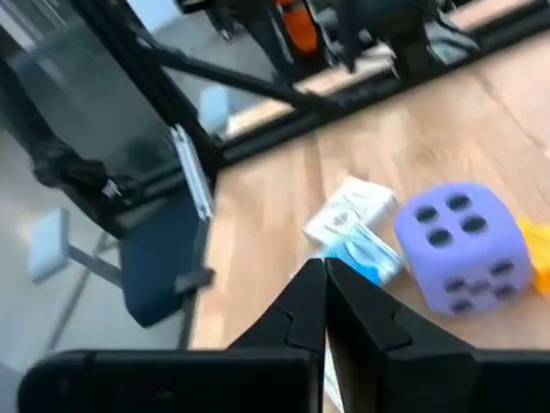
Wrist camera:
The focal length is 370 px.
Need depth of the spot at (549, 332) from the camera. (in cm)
26.4 cm
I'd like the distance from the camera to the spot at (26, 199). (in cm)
347.4 cm
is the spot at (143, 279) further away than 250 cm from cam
no
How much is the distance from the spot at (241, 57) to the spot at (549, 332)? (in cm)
355.3 cm
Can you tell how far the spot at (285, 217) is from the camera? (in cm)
49.5 cm
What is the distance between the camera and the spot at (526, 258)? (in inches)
9.8 in
